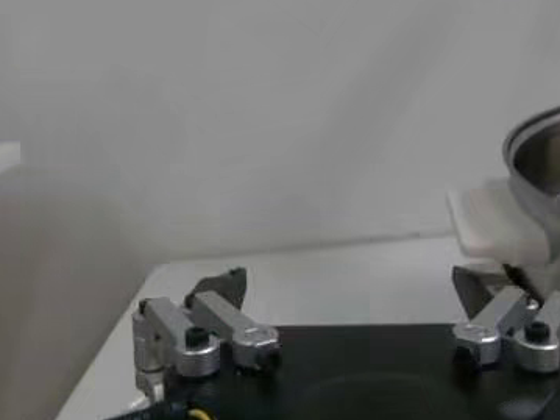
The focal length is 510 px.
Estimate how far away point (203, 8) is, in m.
0.603
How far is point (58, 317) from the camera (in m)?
0.749
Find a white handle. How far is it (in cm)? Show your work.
Location: (498, 234)
Edge pixels: (458, 239), (527, 218)
Apparent span = √((527 - 458)² + (239 - 218)²) = 72 px
Physical span ≈ 4.0 cm
Depth = focal length · physical span / apparent span = 510 · 4.0 / 72 = 28.3 cm
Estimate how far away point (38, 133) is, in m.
0.660
